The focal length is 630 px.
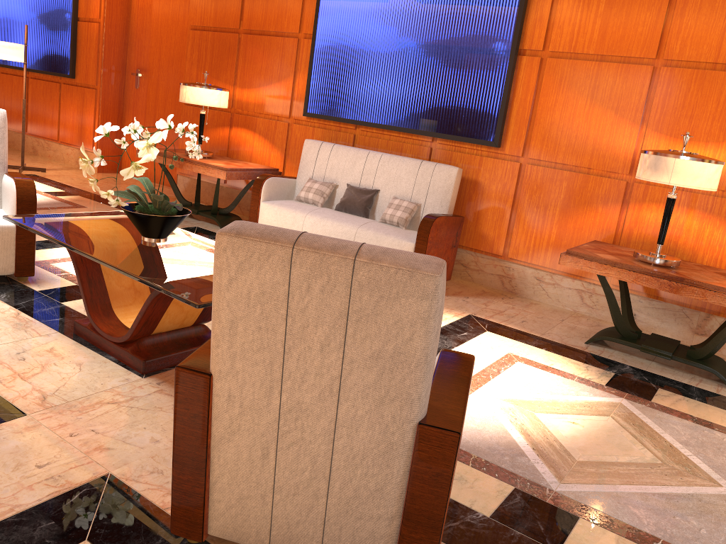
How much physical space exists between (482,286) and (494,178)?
890mm

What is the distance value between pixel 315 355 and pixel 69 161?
316 inches

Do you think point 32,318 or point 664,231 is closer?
point 32,318

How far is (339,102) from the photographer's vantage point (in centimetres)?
573

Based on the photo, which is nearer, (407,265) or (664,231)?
(407,265)

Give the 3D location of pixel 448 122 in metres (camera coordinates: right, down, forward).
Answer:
(0.70, -1.02, 5.14)

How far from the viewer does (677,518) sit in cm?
226

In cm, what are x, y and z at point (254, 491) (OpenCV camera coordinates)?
(-29, 65, 166)

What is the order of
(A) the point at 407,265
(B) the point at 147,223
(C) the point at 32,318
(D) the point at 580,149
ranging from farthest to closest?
1. (D) the point at 580,149
2. (C) the point at 32,318
3. (B) the point at 147,223
4. (A) the point at 407,265

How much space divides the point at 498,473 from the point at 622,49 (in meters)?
3.29

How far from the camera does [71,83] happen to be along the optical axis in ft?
26.8

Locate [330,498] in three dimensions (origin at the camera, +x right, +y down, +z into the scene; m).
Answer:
(-0.08, 0.64, 1.60)

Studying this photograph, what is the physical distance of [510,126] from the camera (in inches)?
193

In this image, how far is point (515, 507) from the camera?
2.19 metres

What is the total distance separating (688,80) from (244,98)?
13.4 ft

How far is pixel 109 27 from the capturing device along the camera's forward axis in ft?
25.4

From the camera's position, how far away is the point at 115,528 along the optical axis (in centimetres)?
180

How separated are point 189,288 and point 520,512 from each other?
1462 mm

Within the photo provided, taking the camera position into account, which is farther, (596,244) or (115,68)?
(115,68)

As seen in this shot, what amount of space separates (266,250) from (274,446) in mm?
526

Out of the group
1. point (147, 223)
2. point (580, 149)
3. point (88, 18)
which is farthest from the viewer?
point (88, 18)

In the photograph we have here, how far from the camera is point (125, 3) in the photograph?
7838mm

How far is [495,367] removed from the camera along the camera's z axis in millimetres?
3449
